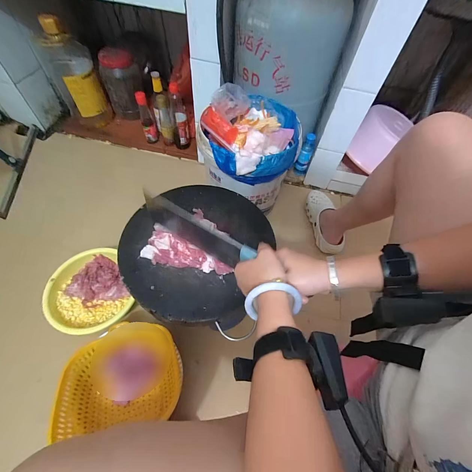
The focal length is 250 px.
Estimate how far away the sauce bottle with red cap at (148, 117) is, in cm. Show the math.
Edges: (139, 90), (154, 143)
Real span ~ 21.3 cm
Span in pixels = sqrt((154 - 139)**2 + (143 - 90)**2) = 55 px
Distance from the camera = focal length * real span / span in pixels = 250 * 21.3 / 55 = 96.8 cm
